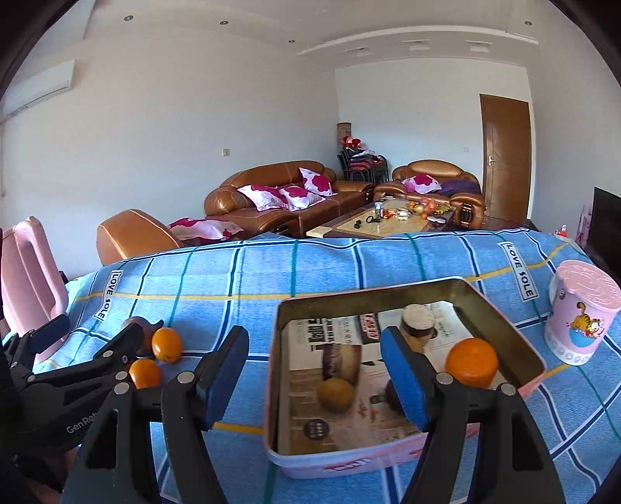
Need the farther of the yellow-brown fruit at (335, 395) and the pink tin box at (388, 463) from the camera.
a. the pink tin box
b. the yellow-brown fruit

b

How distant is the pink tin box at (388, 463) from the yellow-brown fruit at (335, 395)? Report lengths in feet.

0.2 ft

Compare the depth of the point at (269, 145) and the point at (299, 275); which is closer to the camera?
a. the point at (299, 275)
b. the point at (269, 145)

a

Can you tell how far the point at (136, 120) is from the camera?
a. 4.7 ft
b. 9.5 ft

a

